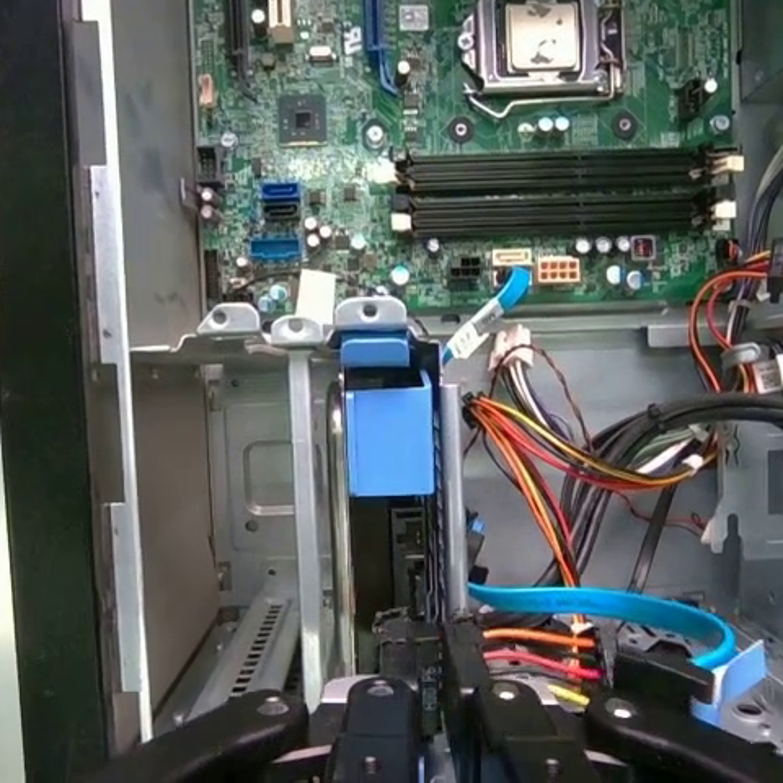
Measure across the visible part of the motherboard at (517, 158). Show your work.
Physical size ≈ 24.1 cm
Endpoints: (198, 158), (736, 158)
Size in the image = 736 − 198 = 538 px
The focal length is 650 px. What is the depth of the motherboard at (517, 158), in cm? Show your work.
Distance from the camera = focal length × physical size / size in the image = 650 × 24.1 / 538 = 29.1 cm
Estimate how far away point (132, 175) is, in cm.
22.6
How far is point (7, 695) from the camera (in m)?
0.146
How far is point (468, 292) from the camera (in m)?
0.303
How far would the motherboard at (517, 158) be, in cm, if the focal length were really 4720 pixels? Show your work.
Distance from the camera = focal length × physical size / size in the image = 4720 × 24.1 / 538 = 211.4 cm
